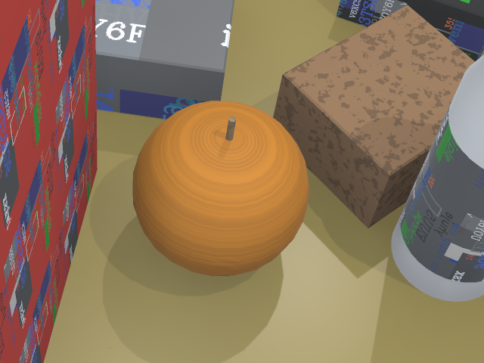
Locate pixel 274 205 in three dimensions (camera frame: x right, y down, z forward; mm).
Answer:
(11, 8, 323)

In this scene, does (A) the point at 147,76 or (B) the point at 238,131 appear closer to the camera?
(B) the point at 238,131

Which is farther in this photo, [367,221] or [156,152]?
[367,221]

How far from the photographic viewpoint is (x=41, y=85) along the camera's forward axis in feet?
0.814

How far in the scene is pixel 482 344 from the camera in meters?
0.357

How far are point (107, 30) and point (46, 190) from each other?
0.118 meters

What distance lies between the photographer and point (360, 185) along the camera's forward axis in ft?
1.215

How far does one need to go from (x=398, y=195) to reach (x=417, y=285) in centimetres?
3.7

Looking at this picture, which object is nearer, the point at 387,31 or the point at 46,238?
the point at 46,238

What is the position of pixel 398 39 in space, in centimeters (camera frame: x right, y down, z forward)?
(6.5, -5.9, 39.4)

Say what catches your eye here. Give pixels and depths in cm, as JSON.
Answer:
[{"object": "box", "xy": [372, 110], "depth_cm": 36.9}]

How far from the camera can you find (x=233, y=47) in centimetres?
43.2

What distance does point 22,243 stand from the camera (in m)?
0.259

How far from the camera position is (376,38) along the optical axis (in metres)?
0.393

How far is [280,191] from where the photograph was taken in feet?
1.064

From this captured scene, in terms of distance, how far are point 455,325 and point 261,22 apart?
170mm

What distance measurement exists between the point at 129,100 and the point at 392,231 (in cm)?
12.1

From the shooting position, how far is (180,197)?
0.319 m
